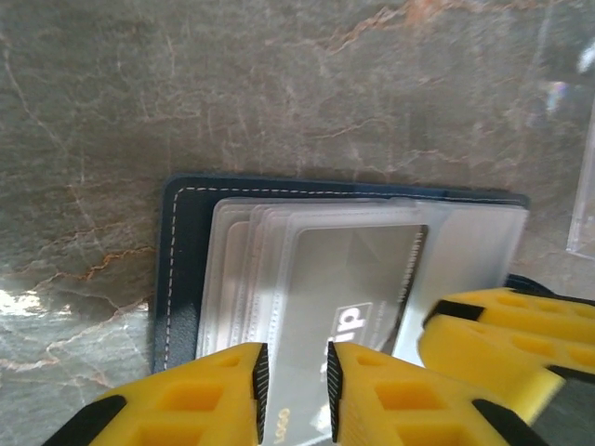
depth reading for pixel 499,299 - 5.5 inches
camera-to-pixel 416,45 distance - 4.4 inches
pixel 499,299 ↔ pixel 364,281 distance - 2.3 inches
lens-to-pixel 413,386 distance - 2.7 inches
